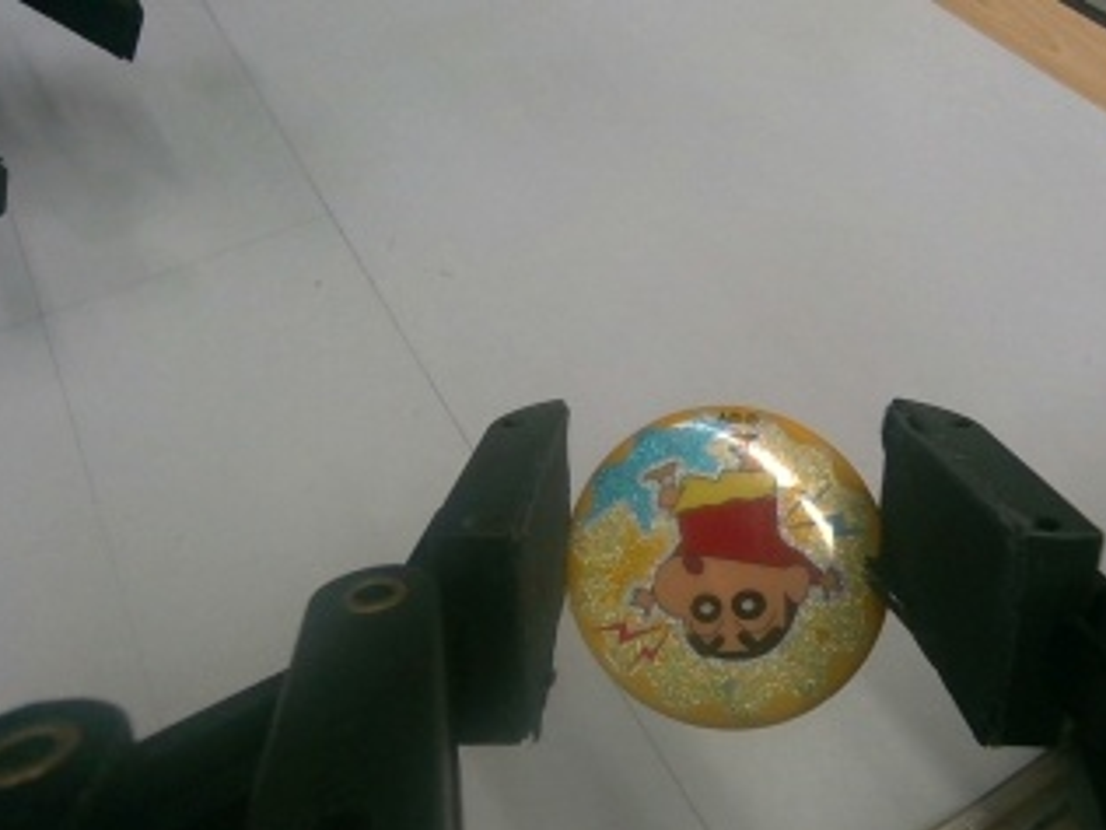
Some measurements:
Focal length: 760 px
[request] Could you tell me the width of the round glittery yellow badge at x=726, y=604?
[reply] 3.3 cm.
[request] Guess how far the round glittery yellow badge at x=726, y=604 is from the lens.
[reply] 8.2 cm.
